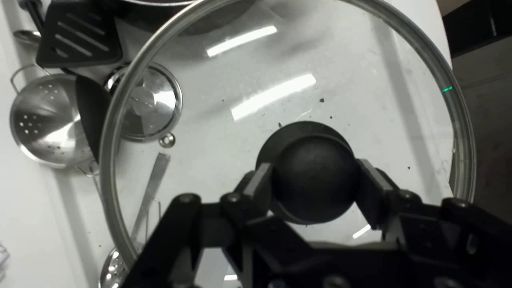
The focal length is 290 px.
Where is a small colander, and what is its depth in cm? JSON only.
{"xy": [52, 120], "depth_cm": 34.0}
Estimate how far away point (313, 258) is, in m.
0.080
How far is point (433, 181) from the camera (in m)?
0.383
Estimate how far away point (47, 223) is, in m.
0.371
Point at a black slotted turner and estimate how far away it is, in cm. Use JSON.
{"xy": [80, 36], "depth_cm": 34.2}
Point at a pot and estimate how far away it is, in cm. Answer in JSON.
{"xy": [148, 16], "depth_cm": 30.9}
